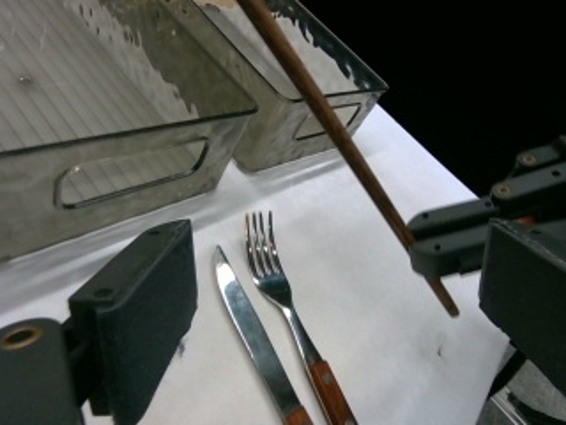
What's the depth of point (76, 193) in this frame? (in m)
Seen from the camera, point (76, 193) lies at a depth of 0.235 meters.

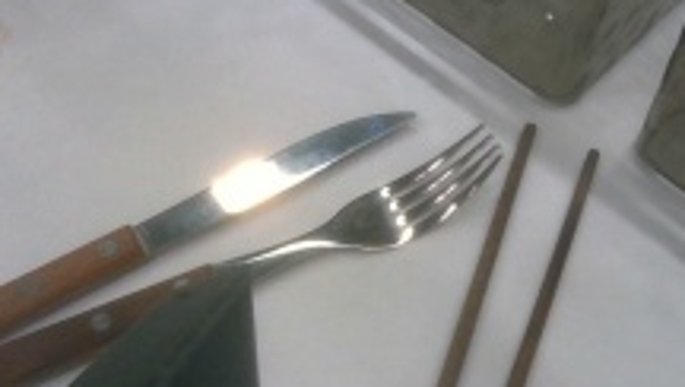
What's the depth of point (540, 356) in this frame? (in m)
Seen from the camera, point (540, 356) lies at a depth of 0.212 meters.

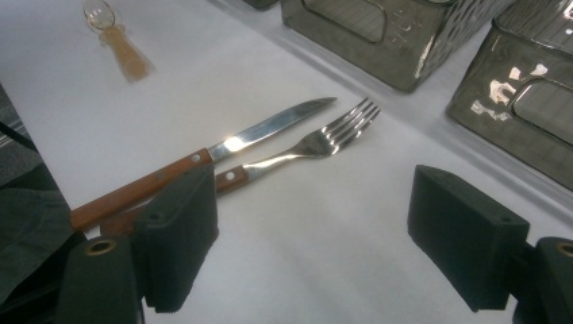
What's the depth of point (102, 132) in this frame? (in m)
Seen from the camera, point (102, 132) lies at a depth of 0.238 meters.

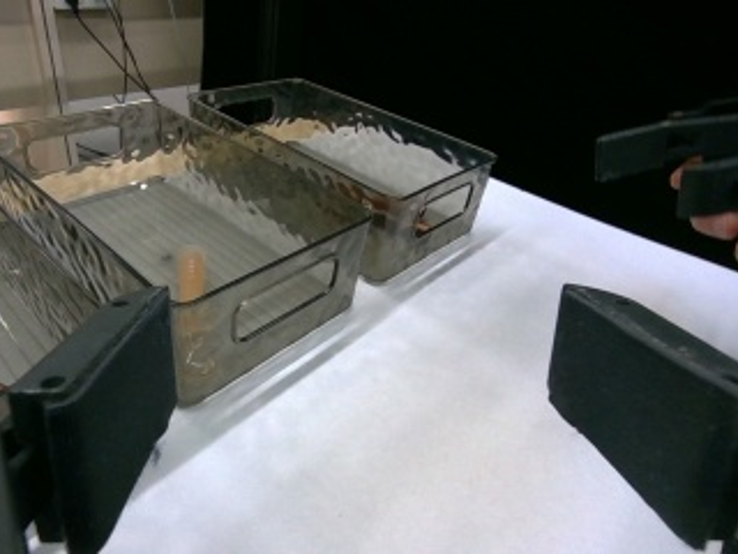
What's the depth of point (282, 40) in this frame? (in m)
Seen from the camera, point (282, 40) lies at a depth of 1.332 meters.

